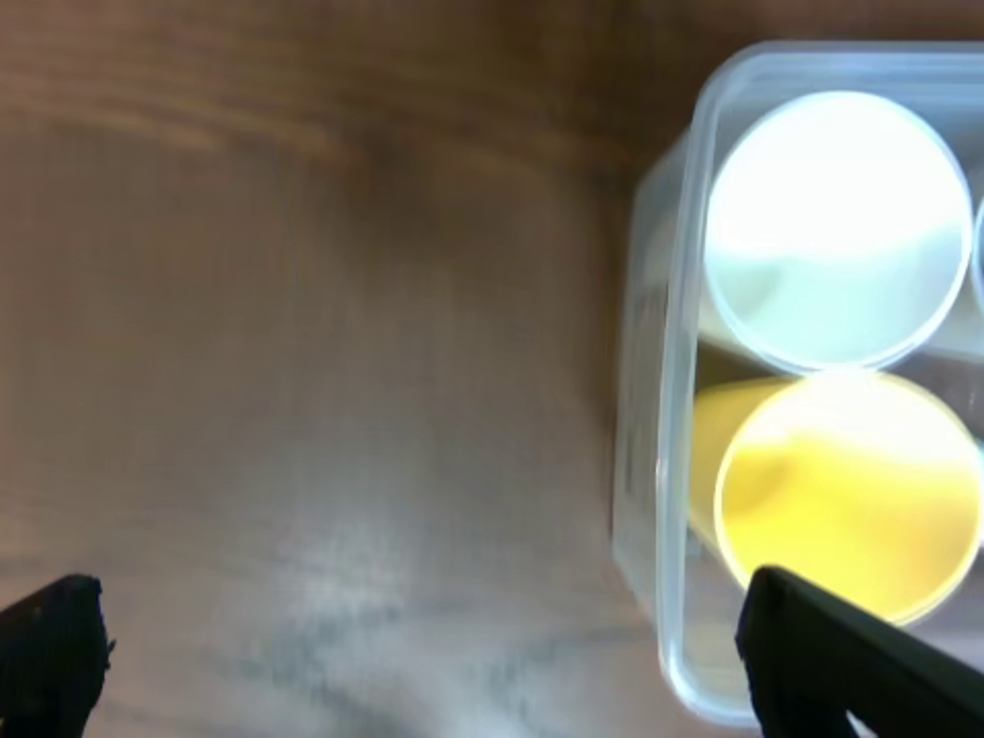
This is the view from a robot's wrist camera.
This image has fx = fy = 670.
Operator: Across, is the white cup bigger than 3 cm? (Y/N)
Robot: Y
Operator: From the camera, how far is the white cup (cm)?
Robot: 19.0 cm
